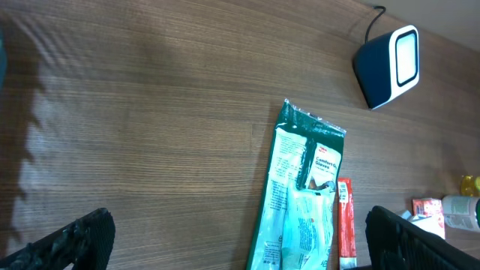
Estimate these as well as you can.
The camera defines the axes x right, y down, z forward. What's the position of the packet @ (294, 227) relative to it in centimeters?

(6.9, 11.9, 31.6)

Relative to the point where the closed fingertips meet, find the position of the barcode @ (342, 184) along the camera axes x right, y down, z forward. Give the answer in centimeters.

(16.7, 4.7, 30.4)

